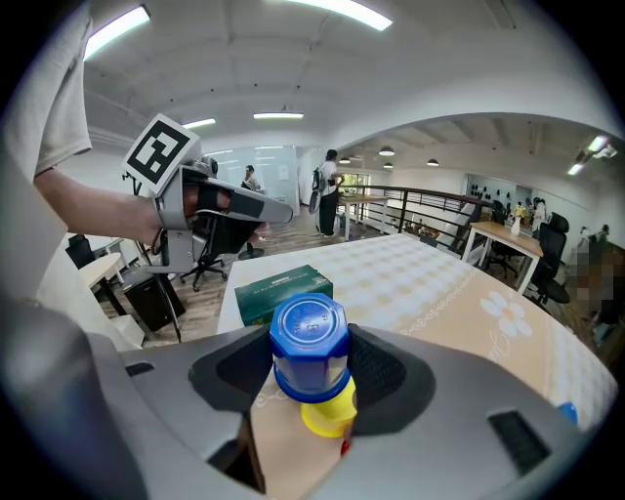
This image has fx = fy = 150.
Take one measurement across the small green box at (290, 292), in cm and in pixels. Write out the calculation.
Actual span ≈ 15.1 cm
Edges: (240, 309), (329, 280)
Span in pixels = sqrt((329 - 240)^2 + (309 - 280)^2) = 94 px
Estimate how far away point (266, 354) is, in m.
0.077
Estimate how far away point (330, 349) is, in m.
0.070
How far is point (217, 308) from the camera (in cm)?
125.8
